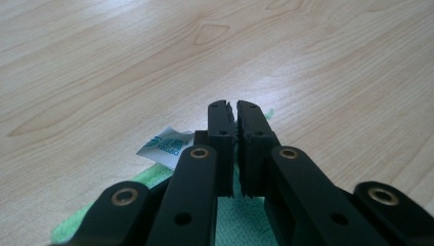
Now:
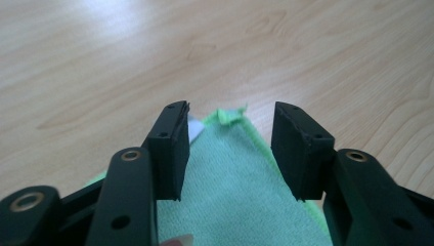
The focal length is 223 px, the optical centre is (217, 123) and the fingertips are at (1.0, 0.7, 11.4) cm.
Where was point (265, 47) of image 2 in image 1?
[291, 28]
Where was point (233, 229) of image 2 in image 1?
out of view
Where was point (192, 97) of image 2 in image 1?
[201, 95]
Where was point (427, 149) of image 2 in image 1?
out of view
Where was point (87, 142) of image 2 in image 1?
[70, 154]
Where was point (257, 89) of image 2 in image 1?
[280, 84]
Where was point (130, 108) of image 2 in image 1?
[123, 108]
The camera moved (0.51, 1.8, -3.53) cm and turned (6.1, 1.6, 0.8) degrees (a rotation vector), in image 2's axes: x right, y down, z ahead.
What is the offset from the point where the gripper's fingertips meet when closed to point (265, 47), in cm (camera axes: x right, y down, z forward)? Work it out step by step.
Same point in image 1: (291, 28)
Lens distortion: small
Without the rotation = (291, 28) rotated by (-6.1, -1.6, -0.8) degrees = (280, 55)
Shift in x = 280 − 265 = 15 px
Pixels from centre = 280 − 217 = 63 px
Depth = (focal length × move right − pixels from centre × move ahead) ÷ shift = (223 × 0.51 − 63 × (-3.53)) ÷ 15 = (113.73 − (-222.39)) ÷ 15 = 336.12 ÷ 15 = 22.4 cm
Right of the camera = (x − centre x) × depth ÷ focal length = (265 − 217) × 22.4 ÷ 223 = 4.8 cm
Down from the camera = (y − centre y) × depth ÷ focal length = (47 − 123) × 22.4 ÷ 223 = -7.6 cm
Offset = (right, down, depth) − fingertips = (4.8, -7.6, 22.4) − (1.0, 0.7, 11.4) = (3.8, -8.3, 11.0) cm
Between the fingers? no
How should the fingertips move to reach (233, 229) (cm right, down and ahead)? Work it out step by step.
Same point in image 1: out of view, so can't triangulate
Estimated depth ≈ 13.6 cm
Right of the camera = (x − centre x) × depth ÷ focal length = (233 − 217) × 13.6 ÷ 223 = 1.0 cm
Down from the camera = (y − centre y) × depth ÷ focal length = (229 − 123) × 13.6 ÷ 223 = 6.5 cm
Offset = (right, down, depth) − fingertips = (1.0, 6.5, 13.6) − (1.0, 0.7, 11.4) = (0.0, 5.8, 2.2) cm
Between the fingers? no
